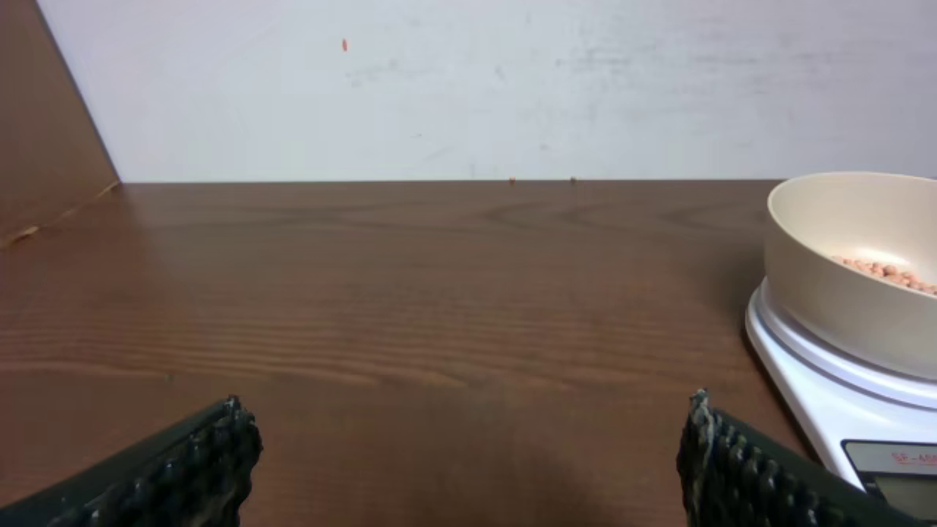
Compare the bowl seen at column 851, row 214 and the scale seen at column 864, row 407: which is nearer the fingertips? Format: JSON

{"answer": "scale"}

